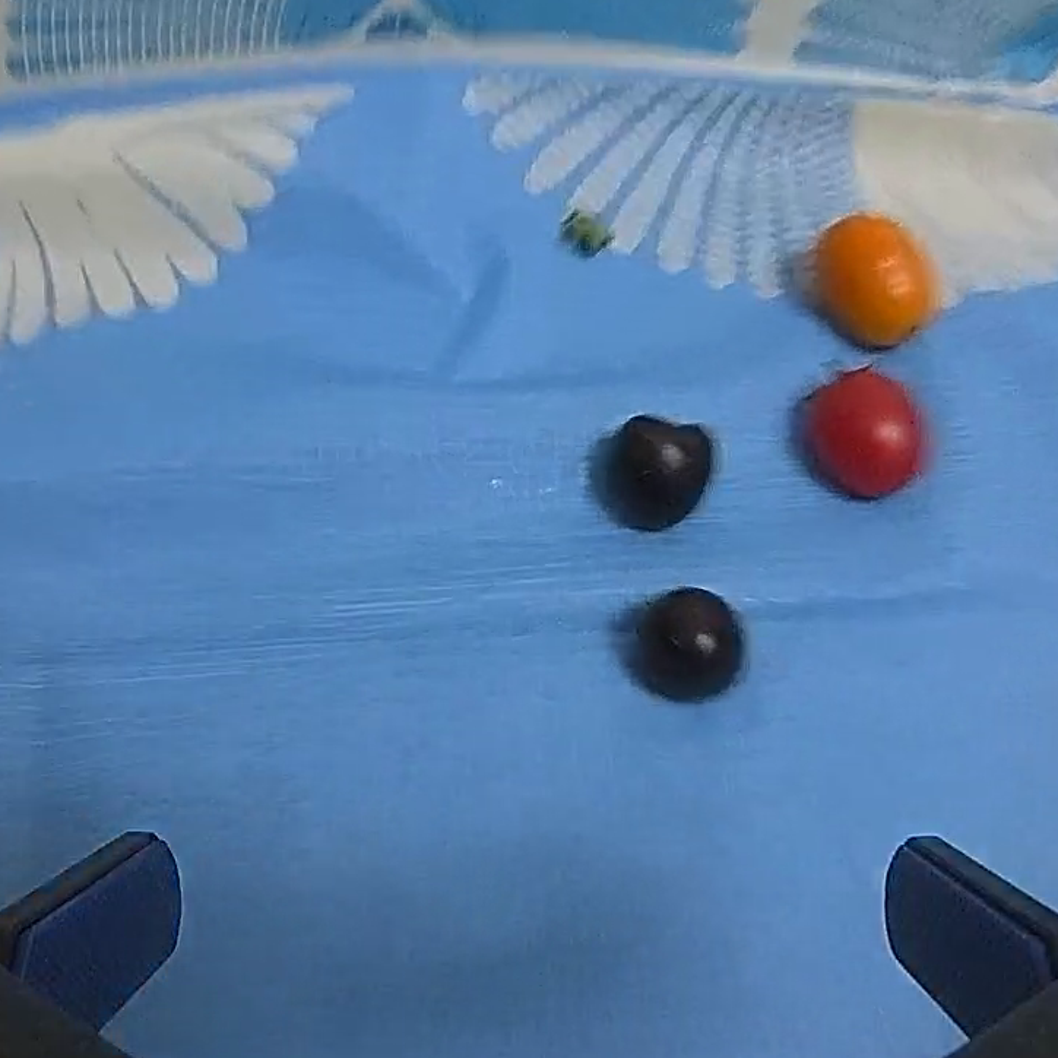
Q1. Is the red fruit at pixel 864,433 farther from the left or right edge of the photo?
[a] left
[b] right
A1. a

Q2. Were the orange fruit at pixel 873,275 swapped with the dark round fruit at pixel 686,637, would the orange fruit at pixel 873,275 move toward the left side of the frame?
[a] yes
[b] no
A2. a

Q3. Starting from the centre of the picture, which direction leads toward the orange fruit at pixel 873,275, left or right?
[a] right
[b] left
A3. a

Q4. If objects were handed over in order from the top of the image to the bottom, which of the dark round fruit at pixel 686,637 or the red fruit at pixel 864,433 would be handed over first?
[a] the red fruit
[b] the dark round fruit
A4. a

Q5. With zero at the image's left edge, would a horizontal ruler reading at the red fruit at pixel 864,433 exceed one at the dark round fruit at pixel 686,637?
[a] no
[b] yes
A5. b

